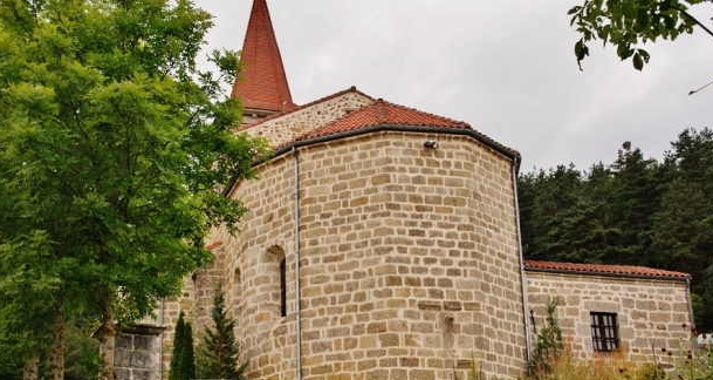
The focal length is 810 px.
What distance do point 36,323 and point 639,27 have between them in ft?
39.6

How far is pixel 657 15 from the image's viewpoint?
4934 mm

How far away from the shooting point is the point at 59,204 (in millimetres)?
12934

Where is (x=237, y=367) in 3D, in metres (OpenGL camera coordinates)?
(-2.63, -3.91, -17.89)

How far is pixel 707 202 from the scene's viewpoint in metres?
41.5

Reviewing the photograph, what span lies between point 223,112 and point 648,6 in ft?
33.3

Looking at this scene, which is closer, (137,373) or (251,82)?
(137,373)

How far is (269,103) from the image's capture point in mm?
32215

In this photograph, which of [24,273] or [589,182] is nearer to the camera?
[24,273]

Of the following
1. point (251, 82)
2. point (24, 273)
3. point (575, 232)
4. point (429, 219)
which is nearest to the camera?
point (24, 273)

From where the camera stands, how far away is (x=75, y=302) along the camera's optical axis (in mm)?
13108

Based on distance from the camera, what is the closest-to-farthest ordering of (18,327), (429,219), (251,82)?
1. (18,327)
2. (429,219)
3. (251,82)

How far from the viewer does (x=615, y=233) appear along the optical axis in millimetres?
42147

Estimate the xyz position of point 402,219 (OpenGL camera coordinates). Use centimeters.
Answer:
(93, -61, -1660)

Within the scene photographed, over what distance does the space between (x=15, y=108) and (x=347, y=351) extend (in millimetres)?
7520

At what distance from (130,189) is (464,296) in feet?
23.0

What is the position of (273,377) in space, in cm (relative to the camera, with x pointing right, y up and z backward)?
(-173, -388, -1687)

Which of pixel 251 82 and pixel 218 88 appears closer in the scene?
pixel 218 88

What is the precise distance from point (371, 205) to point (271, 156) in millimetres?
2443

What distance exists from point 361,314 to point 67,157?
21.3 feet

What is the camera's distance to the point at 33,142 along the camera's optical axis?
12.0 m

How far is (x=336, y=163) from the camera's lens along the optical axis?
17340 millimetres

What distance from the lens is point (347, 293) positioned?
1631 cm
